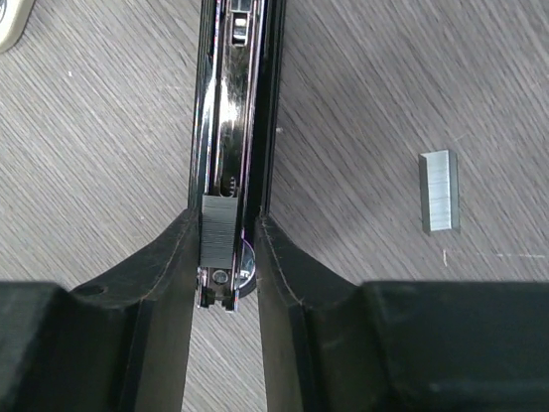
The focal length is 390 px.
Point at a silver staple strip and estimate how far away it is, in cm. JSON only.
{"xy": [216, 232], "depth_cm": 14.8}
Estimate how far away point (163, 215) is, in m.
0.178
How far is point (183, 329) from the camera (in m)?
0.102
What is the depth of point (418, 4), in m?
0.151
